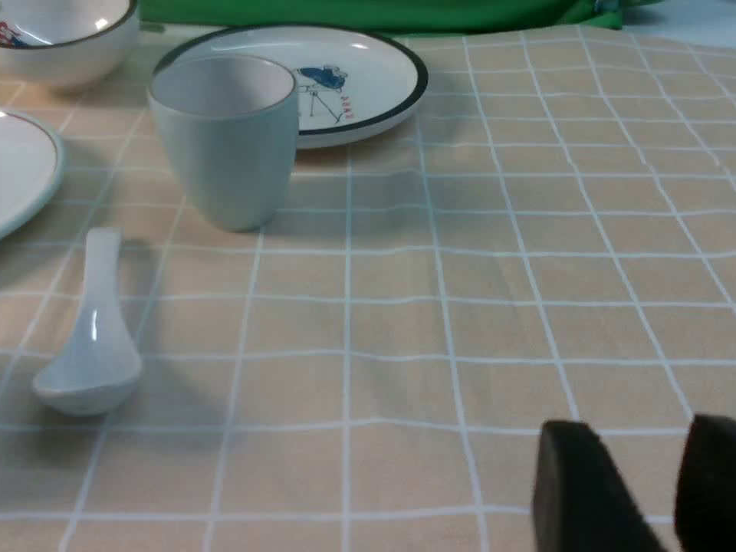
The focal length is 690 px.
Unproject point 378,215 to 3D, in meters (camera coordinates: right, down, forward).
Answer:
(0.006, -0.035, 0.403)

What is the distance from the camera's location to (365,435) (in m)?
0.28

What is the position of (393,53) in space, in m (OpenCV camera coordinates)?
(0.020, -0.171, 0.537)

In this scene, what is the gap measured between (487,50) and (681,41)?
0.585ft

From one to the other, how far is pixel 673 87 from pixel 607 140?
0.374 ft

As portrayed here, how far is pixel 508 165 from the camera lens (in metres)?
0.45

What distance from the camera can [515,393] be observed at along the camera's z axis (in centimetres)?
30.1

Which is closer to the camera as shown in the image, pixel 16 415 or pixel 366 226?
pixel 16 415

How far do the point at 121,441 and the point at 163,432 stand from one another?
1.6cm

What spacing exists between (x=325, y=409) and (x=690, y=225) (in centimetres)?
24.8

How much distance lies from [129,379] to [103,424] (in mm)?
20

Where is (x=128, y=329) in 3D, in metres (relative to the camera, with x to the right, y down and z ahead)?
(-0.112, 0.025, 0.328)

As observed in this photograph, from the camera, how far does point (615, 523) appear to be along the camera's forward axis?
0.08 metres

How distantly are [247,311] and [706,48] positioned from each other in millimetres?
493

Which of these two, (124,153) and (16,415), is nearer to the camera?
(16,415)

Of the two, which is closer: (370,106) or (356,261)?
(356,261)

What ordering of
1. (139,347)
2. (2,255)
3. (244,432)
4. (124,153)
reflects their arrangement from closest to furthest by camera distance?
(244,432) → (139,347) → (2,255) → (124,153)

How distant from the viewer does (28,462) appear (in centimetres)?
26.9

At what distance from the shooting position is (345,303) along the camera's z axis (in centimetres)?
34.4

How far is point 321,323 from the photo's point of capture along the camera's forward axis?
33.2cm

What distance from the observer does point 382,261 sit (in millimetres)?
371

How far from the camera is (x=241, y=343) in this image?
32.1cm

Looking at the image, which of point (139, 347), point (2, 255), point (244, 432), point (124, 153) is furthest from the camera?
point (124, 153)
